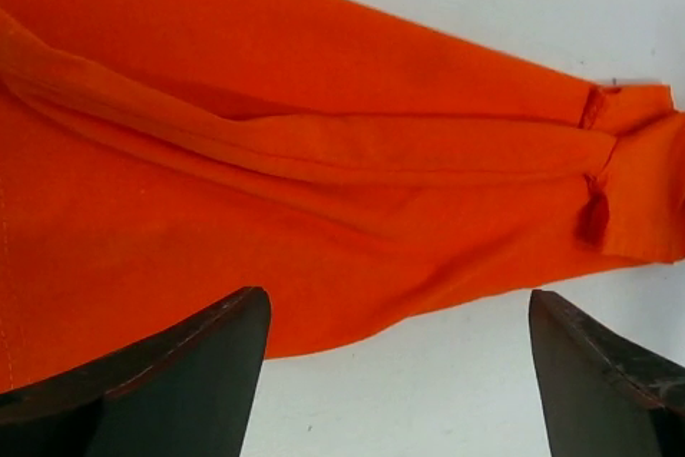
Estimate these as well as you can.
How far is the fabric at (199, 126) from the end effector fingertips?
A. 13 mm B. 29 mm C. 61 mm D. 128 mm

D.

